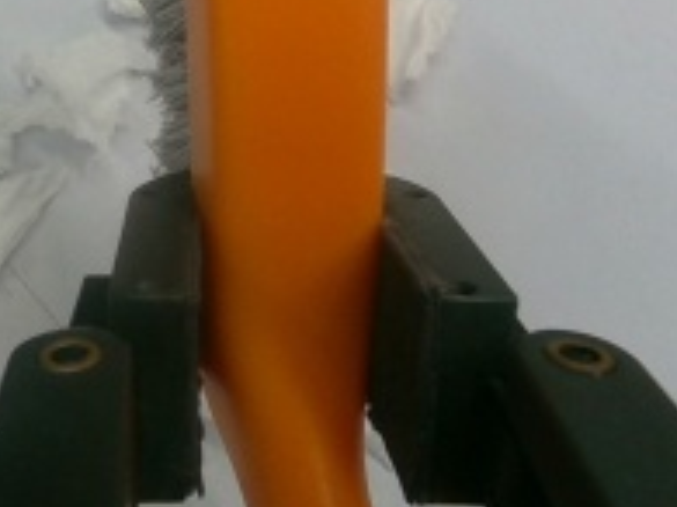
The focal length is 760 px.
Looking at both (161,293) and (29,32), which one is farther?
(29,32)

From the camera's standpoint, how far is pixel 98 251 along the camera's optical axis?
0.737 feet

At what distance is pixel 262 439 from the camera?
0.312 ft

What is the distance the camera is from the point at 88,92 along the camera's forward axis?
246 millimetres

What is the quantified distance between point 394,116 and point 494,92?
1.56 inches

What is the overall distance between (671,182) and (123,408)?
0.821ft

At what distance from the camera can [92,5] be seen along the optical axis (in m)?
0.27

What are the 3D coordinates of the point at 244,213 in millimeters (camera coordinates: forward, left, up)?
(88, 11, 5)

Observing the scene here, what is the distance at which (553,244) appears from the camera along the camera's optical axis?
10.05 inches

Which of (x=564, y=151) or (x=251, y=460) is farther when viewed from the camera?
(x=564, y=151)

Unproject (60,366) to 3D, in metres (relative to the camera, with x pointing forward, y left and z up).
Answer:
(0.068, 0.026, -0.011)

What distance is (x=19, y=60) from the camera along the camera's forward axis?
0.25 m

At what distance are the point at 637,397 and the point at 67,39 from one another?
9.50 inches

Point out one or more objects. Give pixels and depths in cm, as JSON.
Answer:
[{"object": "brush", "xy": [282, 39], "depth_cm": 8.3}]

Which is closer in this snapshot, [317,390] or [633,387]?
[633,387]

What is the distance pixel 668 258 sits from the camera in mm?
261

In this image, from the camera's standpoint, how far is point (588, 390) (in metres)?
0.07
